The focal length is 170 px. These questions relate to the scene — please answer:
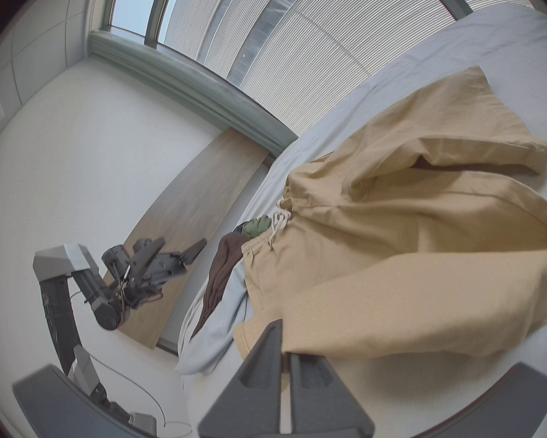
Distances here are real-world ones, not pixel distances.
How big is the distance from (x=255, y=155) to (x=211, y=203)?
547mm

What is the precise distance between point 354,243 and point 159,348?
100.9 centimetres

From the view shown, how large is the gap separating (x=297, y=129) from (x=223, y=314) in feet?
3.988

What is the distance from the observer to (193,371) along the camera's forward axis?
27.0cm

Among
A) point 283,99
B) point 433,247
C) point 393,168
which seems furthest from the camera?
point 283,99

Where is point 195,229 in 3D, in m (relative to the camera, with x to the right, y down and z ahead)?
(-0.446, 0.055, 0.928)

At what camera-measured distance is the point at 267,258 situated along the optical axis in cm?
34.7

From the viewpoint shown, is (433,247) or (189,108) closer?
(433,247)

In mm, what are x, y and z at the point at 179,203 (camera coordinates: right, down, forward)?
(-552, -95, 939)

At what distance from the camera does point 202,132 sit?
1239 millimetres

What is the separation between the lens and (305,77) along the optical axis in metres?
0.875

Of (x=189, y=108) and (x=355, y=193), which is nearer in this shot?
(x=355, y=193)

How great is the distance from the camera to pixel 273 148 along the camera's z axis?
1.286 meters

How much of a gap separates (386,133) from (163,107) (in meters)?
1.637

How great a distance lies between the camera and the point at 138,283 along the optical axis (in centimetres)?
21.0

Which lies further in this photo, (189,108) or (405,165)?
(189,108)

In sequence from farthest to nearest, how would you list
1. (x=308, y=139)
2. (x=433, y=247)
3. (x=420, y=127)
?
(x=308, y=139) → (x=420, y=127) → (x=433, y=247)

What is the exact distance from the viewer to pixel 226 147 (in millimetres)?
1220

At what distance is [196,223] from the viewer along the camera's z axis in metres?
0.942

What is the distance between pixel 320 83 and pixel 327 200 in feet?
3.433

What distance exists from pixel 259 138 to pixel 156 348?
1504 millimetres

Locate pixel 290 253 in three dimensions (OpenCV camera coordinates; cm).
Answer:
(3.0, 6.0, 29.7)

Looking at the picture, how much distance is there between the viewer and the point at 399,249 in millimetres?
124
